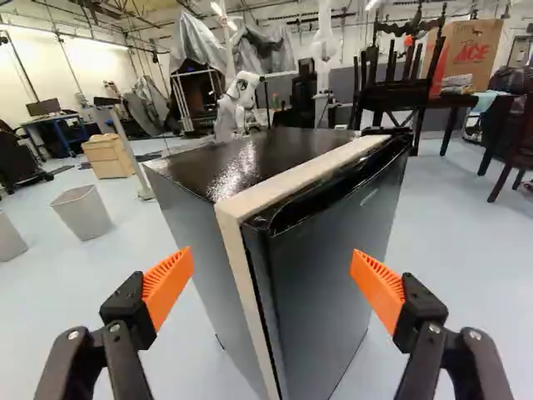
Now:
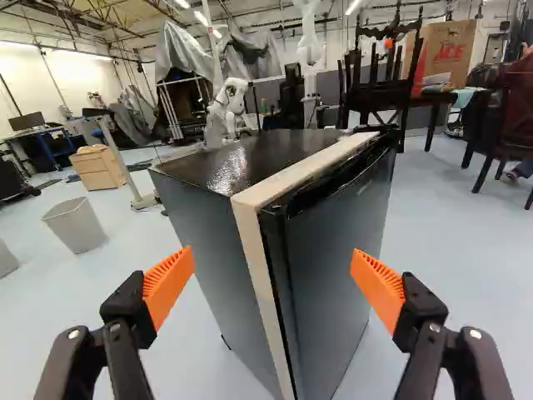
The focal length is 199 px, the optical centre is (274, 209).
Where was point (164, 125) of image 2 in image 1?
[176, 117]
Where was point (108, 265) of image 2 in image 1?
[112, 254]
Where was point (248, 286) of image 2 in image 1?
[235, 296]
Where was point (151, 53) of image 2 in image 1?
[167, 44]
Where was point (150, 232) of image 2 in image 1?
[155, 223]
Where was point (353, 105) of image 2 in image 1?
[367, 104]
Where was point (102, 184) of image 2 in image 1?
[112, 173]
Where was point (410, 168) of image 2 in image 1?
[423, 173]
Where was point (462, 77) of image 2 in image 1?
[484, 79]
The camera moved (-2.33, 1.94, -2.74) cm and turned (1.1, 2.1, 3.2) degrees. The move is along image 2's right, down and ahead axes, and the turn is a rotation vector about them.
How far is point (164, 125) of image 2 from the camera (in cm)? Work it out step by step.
Match in image 1: (176, 117)
Lens distortion: small
Without the rotation = (176, 117) rotated by (-1.1, -2.1, -3.2) degrees = (163, 126)
Parallax in x = 163 − 164 = -1 px, too small to triangulate
Depth ≈ 567.3 cm
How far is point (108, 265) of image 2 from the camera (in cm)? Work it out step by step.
Match in image 1: (112, 254)
Lens distortion: small
Without the rotation = (112, 254) rotated by (-1.1, -2.1, -3.2) degrees = (102, 269)
Parallax in x = 102 − 108 = -6 px, too small to triangulate
Depth ≈ 149.6 cm
